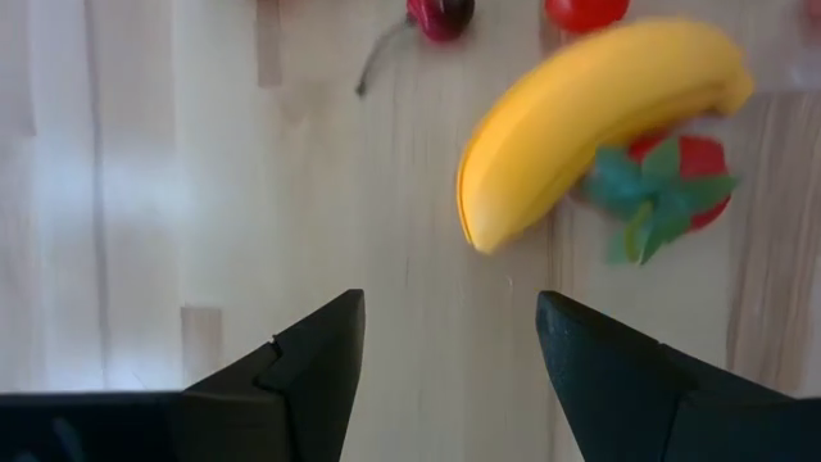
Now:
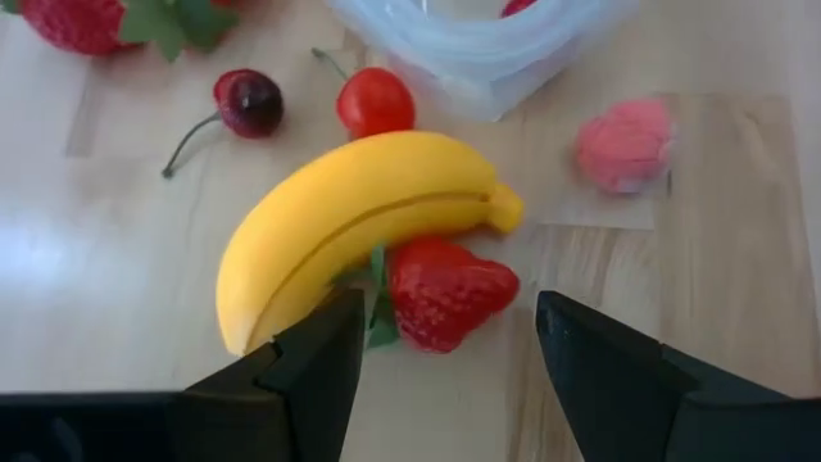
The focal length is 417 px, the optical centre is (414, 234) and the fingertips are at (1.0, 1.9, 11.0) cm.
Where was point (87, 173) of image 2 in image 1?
[284, 99]
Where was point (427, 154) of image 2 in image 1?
[680, 51]
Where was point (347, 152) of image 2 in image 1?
[578, 57]
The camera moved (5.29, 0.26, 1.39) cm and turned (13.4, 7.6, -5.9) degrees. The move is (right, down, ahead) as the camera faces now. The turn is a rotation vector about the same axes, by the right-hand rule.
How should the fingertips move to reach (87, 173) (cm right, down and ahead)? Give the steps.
Match in image 1: (284, 99)
Lens distortion: small
Without the rotation = (284, 99) rotated by (-13.4, -7.6, 5.9) degrees = (239, 182)
Shift in x = 239 − 87 = 152 px
Pixels from centre = 239 − 414 = -175 px
Depth = (focal length × move right − pixels from centre × move ahead) ÷ shift = (417 × 5.29 − (-175) × 1.39) ÷ 152 = (2205.93 − (-243.25)) ÷ 152 = 2449.18 ÷ 152 = 16.1 cm
Right of the camera ≈ -12.8 cm
Down from the camera ≈ -2.4 cm
Offset = (right, down, depth) − fingertips = (-12.8, -2.4, 16.1) − (1.0, 1.9, 11.0) = (-13.8, -4.3, 5.1) cm
Would closing now pinch that exact spot? no
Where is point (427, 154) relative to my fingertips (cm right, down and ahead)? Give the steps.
Match in image 1: (680, 51)
Lens distortion: small
Without the rotation = (680, 51) rotated by (-13.4, -7.6, 5.9) degrees = (605, 188)
Shift in x = 605 − 427 = 178 px
Pixels from centre = 605 − 414 = 191 px
Depth = (focal length × move right − pixels from centre × move ahead) ÷ shift = (417 × 5.29 − 191 × 1.39) ÷ 178 = (2205.93 − 265.49) ÷ 178 = 1940.44 ÷ 178 = 10.9 cm
Right of the camera = (x − centre x) × depth ÷ focal length = (427 − 414) × 10.9 ÷ 417 = 0.3 cm
Down from the camera = (y − centre y) × depth ÷ focal length = (154 − 234) × 10.9 ÷ 417 = -2.1 cm
Offset = (right, down, depth) − fingertips = (0.3, -2.1, 10.9) − (1.0, 1.9, 11.0) = (-0.7, -4.0, -0.1) cm
Would closing now pinch that exact spot? no
